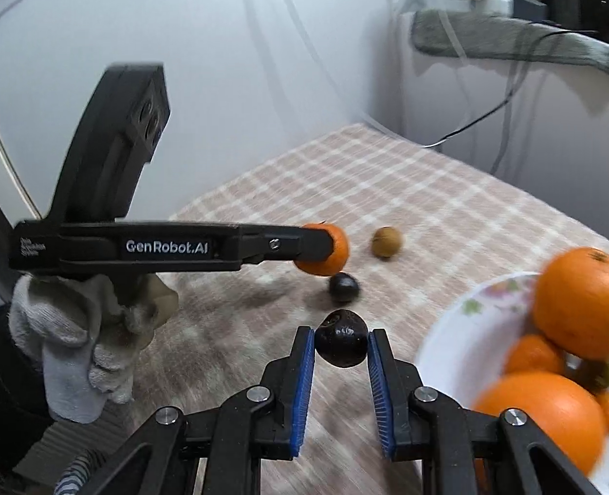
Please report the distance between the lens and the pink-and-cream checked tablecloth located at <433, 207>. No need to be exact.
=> About 28 cm.
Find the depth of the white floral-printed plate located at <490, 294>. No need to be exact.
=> About 16 cm.
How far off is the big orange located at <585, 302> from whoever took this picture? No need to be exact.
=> About 9 cm.
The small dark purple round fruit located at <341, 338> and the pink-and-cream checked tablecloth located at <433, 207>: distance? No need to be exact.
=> About 21 cm.
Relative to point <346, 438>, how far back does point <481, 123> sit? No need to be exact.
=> About 26 cm.
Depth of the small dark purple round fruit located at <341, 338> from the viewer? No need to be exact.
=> About 12 cm.
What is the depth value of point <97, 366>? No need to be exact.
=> About 13 cm.
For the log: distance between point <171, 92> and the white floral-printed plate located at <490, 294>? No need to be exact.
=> About 39 cm.
